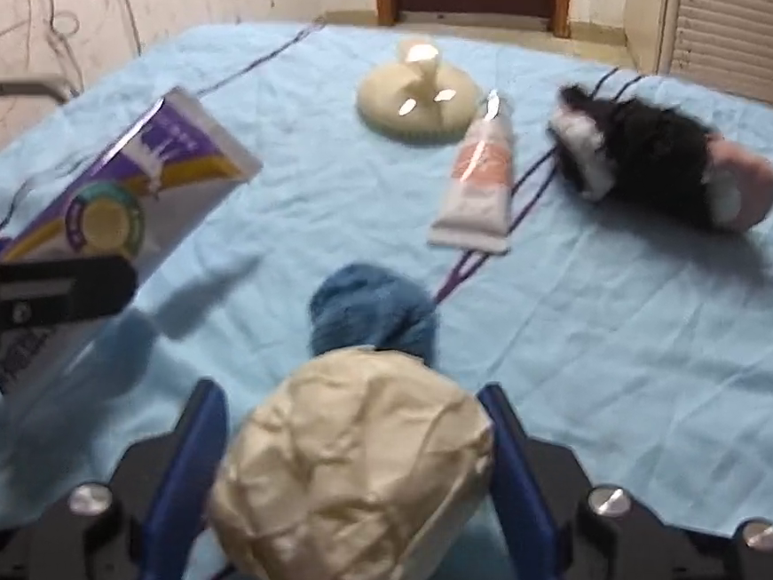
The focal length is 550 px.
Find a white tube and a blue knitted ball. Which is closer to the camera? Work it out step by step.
White tube: pixel (482, 186), depth ~ 19.6 cm
Blue knitted ball: pixel (366, 311), depth ~ 13.0 cm
Compare the depths: 13.0 < 19.6
Answer: blue knitted ball
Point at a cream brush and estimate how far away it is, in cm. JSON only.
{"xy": [415, 102], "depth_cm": 24.1}
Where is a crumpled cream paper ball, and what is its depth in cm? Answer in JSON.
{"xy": [358, 488], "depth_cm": 8.3}
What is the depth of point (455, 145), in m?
0.234
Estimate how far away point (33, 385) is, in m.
0.139
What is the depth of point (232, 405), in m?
0.148
